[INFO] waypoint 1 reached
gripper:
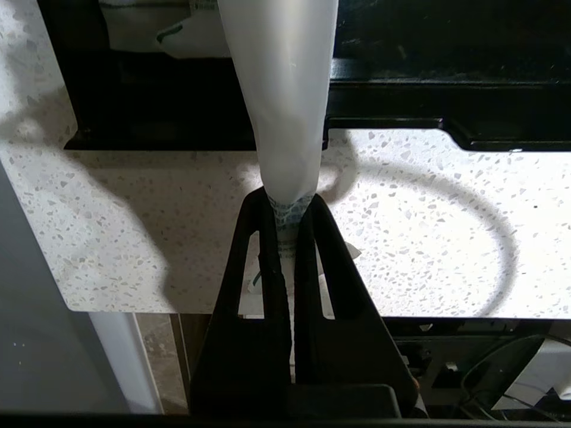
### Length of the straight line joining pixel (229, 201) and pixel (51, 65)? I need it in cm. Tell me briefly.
They're about 10.0 centimeters apart.

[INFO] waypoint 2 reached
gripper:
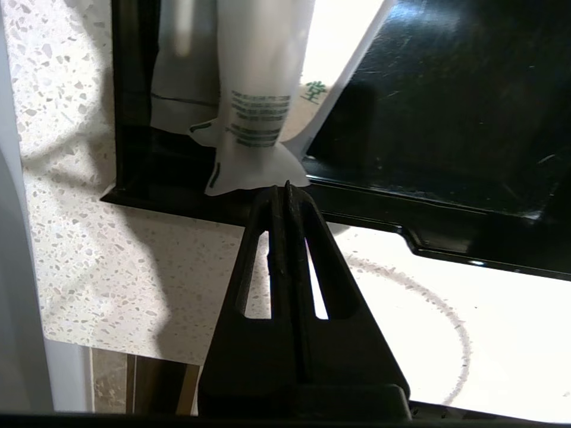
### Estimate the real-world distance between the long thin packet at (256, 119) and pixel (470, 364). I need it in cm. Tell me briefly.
The distance is about 24.2 centimeters.

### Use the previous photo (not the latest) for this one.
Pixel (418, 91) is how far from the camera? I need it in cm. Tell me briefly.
It's roughly 15.6 centimeters from the lens.

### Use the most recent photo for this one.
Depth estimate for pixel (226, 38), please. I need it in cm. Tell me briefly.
Depth: 11.8 centimeters.

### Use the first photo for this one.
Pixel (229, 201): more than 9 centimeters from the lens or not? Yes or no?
yes

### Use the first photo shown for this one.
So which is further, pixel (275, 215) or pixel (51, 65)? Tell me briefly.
It's pixel (51, 65).

